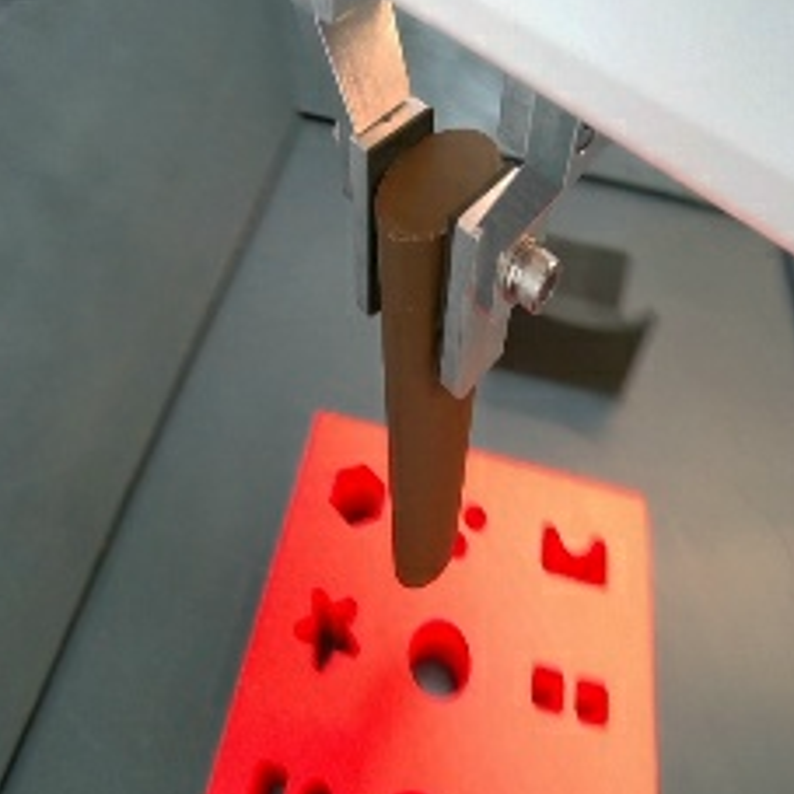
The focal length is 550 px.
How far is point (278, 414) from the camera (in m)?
0.448
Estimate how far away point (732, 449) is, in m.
0.445
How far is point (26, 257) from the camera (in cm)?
37.2
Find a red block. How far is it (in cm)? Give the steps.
Pixel: (529, 746)
Opposite edges: (250, 645), (652, 645)
Span in pixels = 652 - 250 = 402 px
Physical span ~ 23.4 cm
Distance from the camera = focal length * physical span / span in pixels = 550 * 23.4 / 402 = 32.0 cm
